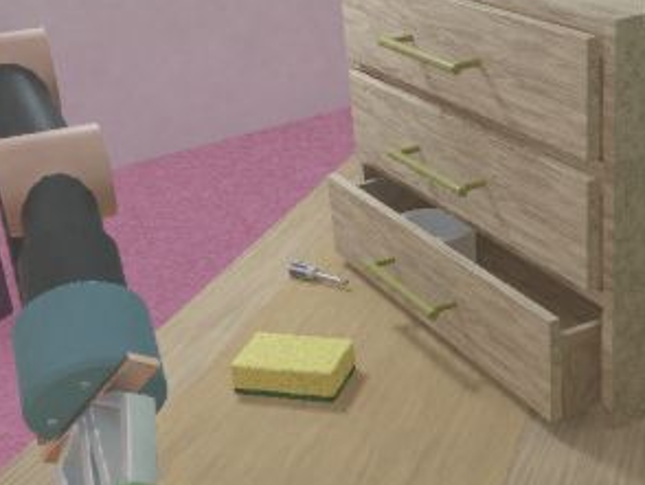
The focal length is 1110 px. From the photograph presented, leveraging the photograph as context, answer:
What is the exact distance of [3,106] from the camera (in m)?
0.768

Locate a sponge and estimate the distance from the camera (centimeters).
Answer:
[295, 367], 110.6 centimeters

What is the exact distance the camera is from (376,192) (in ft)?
4.566

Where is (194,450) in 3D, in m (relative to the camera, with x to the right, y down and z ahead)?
(-0.120, 0.196, 1.051)

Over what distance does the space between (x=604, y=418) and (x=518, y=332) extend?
0.113 meters

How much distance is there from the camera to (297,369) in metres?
1.102

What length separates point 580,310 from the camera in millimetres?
1191

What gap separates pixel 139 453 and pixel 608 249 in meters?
0.512

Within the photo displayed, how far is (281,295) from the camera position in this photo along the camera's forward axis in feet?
4.407

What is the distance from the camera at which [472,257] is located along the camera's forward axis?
51.86 inches

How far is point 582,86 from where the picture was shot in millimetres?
899

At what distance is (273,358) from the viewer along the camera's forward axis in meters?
1.128

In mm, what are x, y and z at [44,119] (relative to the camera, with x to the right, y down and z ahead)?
(-184, -81, 752)
